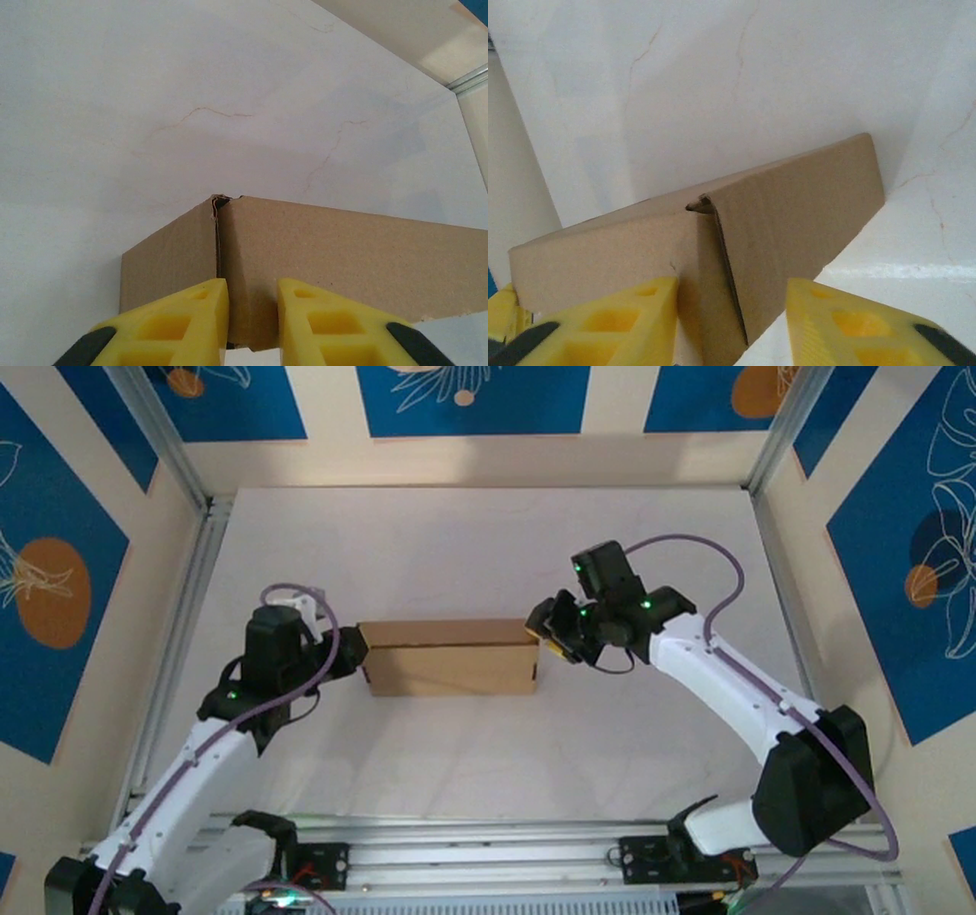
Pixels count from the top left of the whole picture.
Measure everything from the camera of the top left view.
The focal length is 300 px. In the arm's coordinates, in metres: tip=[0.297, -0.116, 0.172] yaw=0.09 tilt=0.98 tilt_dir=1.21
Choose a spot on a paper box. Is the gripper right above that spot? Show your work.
Paper box: pixel (343, 259)
Going straight down, the gripper lands at: (249, 294)
Offset right in the image ~ 0.046 m
Offset up in the image ~ 0.014 m
Image right, in the arm's axes = (cos(yaw), sin(yaw)) = (cos(0.09), sin(0.09)) = (0.996, 0.090)
Image up, in the arm's axes = (-sin(yaw), cos(yaw)) = (-0.090, 0.996)
Move = offset right * image right + offset up * image up = 0.046 * (0.996, 0.090) + 0.014 * (-0.090, 0.996) = (0.045, 0.018) m
New position = tip + move = (0.297, -0.116) + (0.045, 0.018) = (0.342, -0.098) m
Length of the move = sqrt(0.045**2 + 0.018**2) = 0.048 m
Lined up (within 0.02 m)? 0.048 >= 0.02, so no
